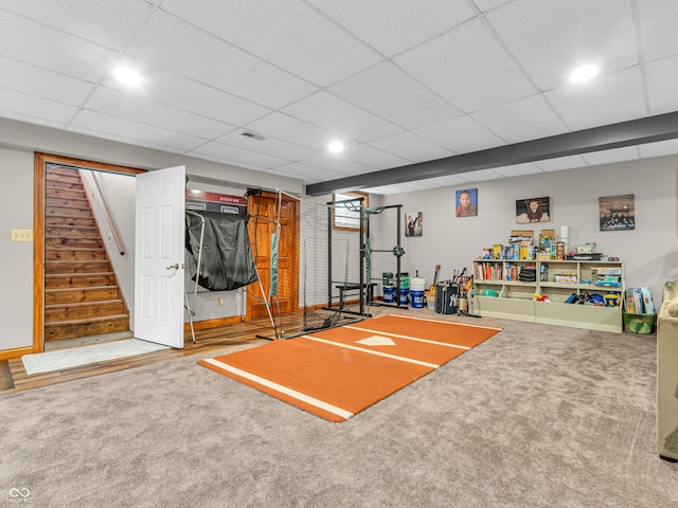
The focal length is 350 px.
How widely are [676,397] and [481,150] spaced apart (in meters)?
3.46

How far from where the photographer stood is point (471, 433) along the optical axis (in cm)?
207

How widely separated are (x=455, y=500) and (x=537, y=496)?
370 mm

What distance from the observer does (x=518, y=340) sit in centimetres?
429

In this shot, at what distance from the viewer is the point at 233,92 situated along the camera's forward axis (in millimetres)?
2945

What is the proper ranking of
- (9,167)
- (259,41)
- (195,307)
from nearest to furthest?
(259,41), (9,167), (195,307)

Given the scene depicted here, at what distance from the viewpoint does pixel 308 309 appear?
22.0ft

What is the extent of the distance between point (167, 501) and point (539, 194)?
6.31m

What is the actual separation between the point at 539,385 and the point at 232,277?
3.73m

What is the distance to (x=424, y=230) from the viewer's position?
731 cm

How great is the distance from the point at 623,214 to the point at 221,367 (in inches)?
228

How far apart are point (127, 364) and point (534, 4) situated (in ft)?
13.9

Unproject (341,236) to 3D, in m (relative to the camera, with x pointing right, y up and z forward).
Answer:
(0.06, 0.37, 7.41)

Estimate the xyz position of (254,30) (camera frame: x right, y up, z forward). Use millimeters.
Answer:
(-511, 1360, 2111)

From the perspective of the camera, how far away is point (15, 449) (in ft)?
6.23

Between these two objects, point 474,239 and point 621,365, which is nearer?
point 621,365

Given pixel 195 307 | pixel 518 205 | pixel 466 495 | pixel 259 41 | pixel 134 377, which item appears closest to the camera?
pixel 466 495

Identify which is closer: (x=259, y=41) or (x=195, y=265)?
(x=259, y=41)

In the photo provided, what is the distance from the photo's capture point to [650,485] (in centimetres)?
161

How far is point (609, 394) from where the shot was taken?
2639 mm

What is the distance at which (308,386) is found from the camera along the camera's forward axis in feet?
9.07

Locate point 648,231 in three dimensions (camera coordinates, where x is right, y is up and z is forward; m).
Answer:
(4.35, 0.32, 4.88)

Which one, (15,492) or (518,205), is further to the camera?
(518,205)
